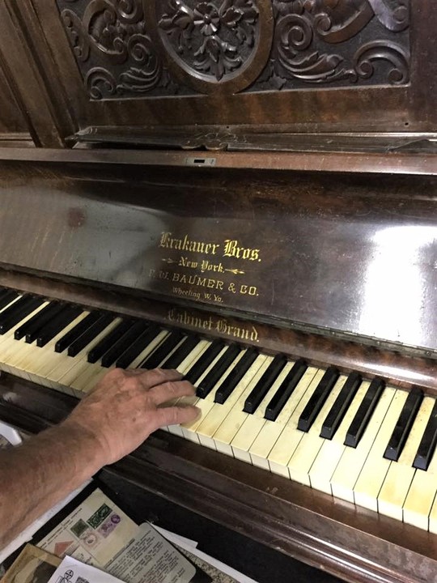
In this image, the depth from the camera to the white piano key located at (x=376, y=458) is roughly 0.863 m.
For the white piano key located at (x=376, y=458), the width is 0.023 m.
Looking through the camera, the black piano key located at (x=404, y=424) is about 0.871 m away.
